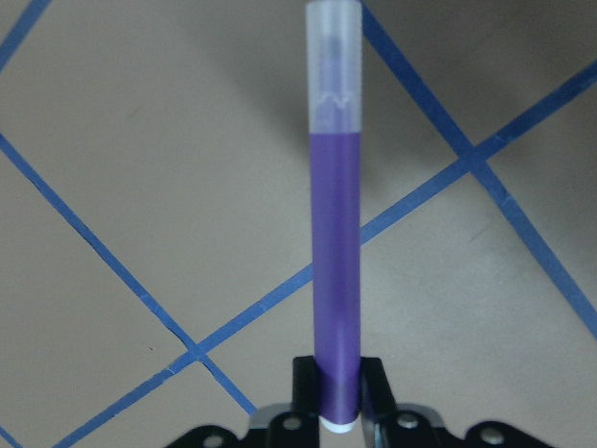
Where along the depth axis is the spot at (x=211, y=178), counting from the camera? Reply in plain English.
Looks like 296 mm.

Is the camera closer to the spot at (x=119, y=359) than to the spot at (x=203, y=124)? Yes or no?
No

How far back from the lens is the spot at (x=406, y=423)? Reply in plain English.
Estimated at 113 mm.

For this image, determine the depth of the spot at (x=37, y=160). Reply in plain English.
That's 318 mm.

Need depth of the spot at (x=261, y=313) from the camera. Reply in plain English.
Approximately 322 mm.

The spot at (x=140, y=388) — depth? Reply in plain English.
370 mm, roughly.

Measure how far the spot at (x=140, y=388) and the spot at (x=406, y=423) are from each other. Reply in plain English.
Roughly 313 mm.

